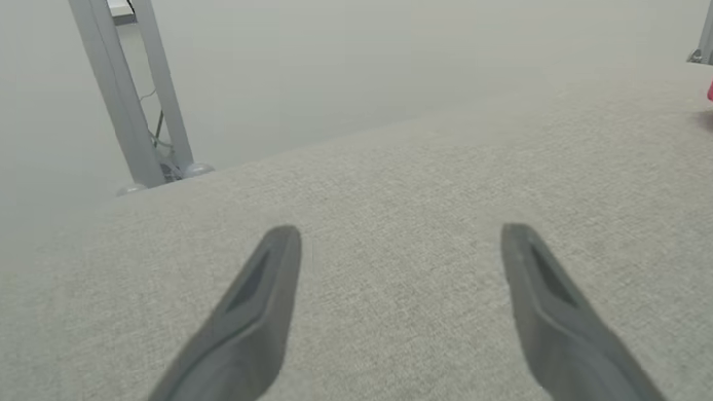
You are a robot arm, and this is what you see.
Please compare the point at column 678, row 150 and the point at column 451, row 234 and say which is nearer to the camera.
Options: the point at column 678, row 150 | the point at column 451, row 234
Answer:
the point at column 451, row 234
how far between the point at column 12, row 269 and the point at column 142, row 307
Options: 18.5 centimetres | 9.6 centimetres
Answer:
9.6 centimetres
I'd like to know which is nearer the camera: the point at column 12, row 269 or the point at column 355, row 381.
Options: the point at column 355, row 381 | the point at column 12, row 269
Answer:
the point at column 355, row 381
How far back from the point at column 316, row 195 is the point at column 504, row 56 along the optical axis?
Options: 74.5 centimetres | 46.0 centimetres
Answer:
46.0 centimetres
